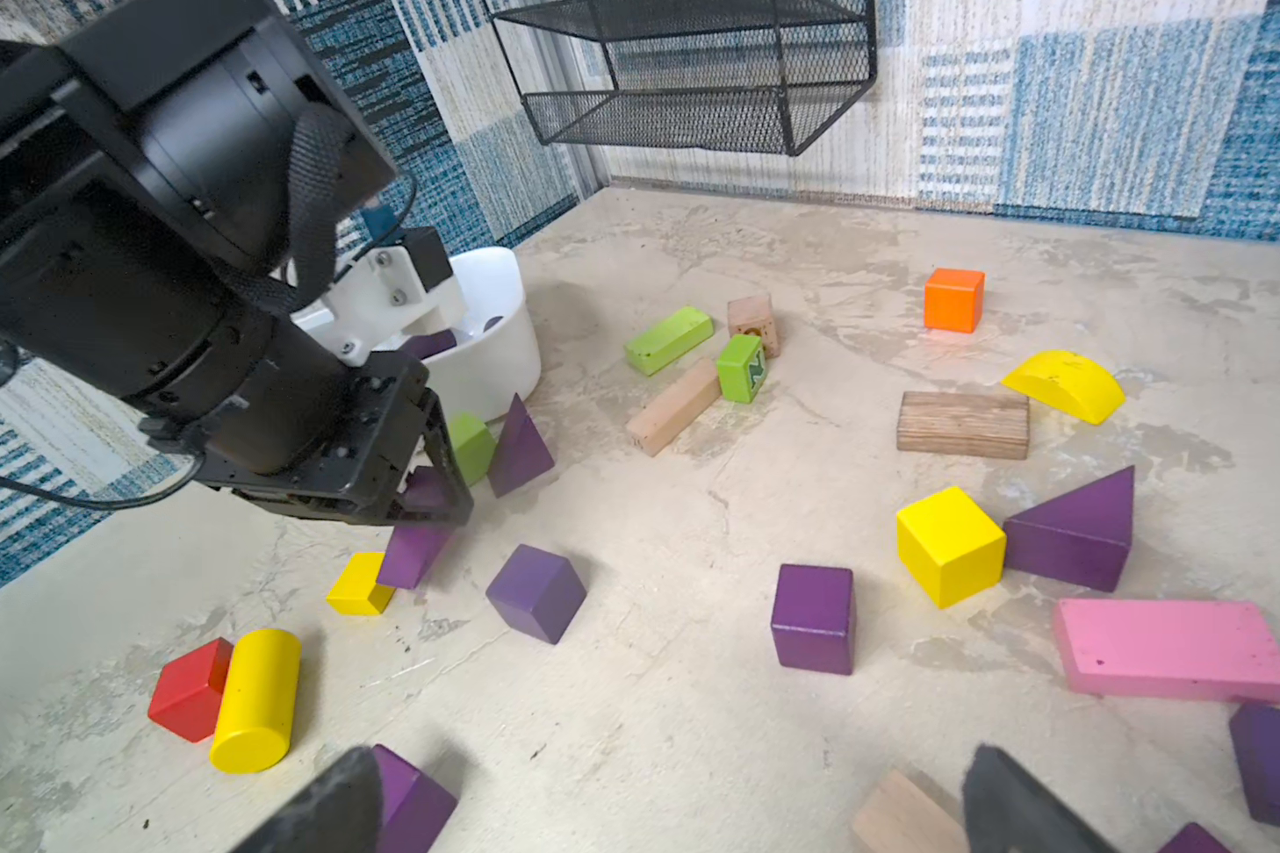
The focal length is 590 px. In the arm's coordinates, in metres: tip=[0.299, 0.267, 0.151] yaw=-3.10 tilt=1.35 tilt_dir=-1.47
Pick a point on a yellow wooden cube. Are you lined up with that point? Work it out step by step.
Yellow wooden cube: pixel (951, 543)
Where the gripper would land if lowered straight down: below the image
Gap right in the image ~ 0.087 m
Gap up in the image ~ 0.120 m
Image right, in the arm's axes = (cos(yaw), sin(yaw)) = (cos(-3.10), sin(-3.10)) = (-0.999, -0.042)
Image up, in the arm's axes = (-sin(yaw), cos(yaw)) = (0.042, -0.999)
Move = gap right * image right + gap up * image up = 0.087 * (-0.999, -0.042) + 0.120 * (0.042, -0.999) = (-0.082, -0.124) m
New position = tip + move = (0.299, 0.267) + (-0.082, -0.124) = (0.217, 0.143) m
Distance to move = sqrt((-0.082)**2 + (-0.124)**2) = 0.149 m
Lined up (within 0.02 m)? 0.149 >= 0.02, so no
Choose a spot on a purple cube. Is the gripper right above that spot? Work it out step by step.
Purple cube: pixel (816, 591)
Where the gripper would land if lowered straight down: below the image
Gap right in the image ~ 0.032 m
Gap up in the image ~ 0.109 m
Image right, in the arm's axes = (cos(yaw), sin(yaw)) = (cos(-3.10), sin(-3.10)) = (-0.999, -0.042)
Image up, in the arm's axes = (-sin(yaw), cos(yaw)) = (0.042, -0.999)
Move = gap right * image right + gap up * image up = 0.032 * (-0.999, -0.042) + 0.109 * (0.042, -0.999) = (-0.027, -0.110) m
New position = tip + move = (0.299, 0.267) + (-0.027, -0.110) = (0.272, 0.157) m
Distance to move = sqrt((-0.027)**2 + (-0.110)**2) = 0.113 m
Lined up (within 0.02 m)? 0.113 >= 0.02, so no
